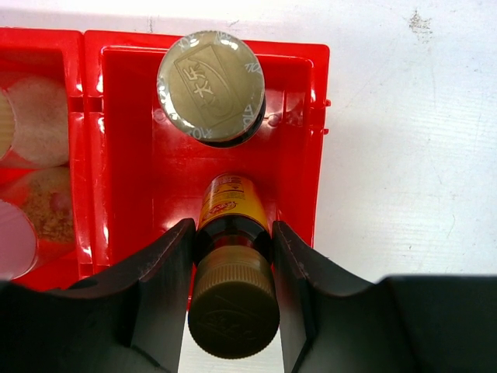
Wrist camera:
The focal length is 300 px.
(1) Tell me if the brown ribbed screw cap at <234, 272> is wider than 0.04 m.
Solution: no
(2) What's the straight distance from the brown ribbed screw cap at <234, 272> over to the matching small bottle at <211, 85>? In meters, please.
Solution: 0.06 m
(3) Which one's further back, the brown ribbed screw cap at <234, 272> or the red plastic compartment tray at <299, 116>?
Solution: the red plastic compartment tray
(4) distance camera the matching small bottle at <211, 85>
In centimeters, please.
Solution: 8 cm
